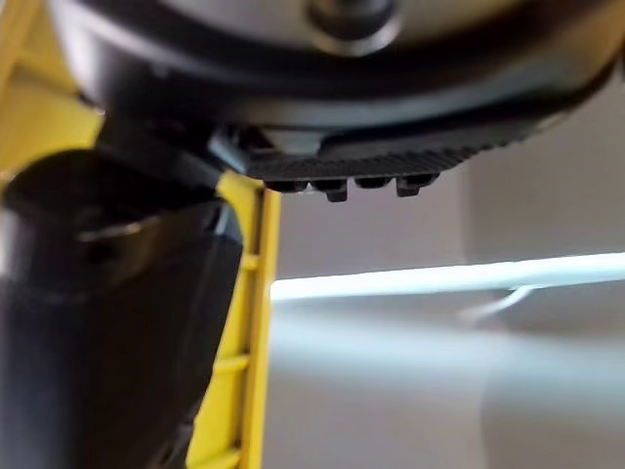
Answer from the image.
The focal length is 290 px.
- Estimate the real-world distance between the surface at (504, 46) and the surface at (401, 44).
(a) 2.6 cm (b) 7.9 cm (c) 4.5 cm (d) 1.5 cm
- d
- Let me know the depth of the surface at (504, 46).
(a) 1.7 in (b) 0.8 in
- a
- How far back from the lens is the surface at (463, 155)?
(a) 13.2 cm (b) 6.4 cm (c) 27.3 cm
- b
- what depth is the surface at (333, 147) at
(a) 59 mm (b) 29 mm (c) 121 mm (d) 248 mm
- a
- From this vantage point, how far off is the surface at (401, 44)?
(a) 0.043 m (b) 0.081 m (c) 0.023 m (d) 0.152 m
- a
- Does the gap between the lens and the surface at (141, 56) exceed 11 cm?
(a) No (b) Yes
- a
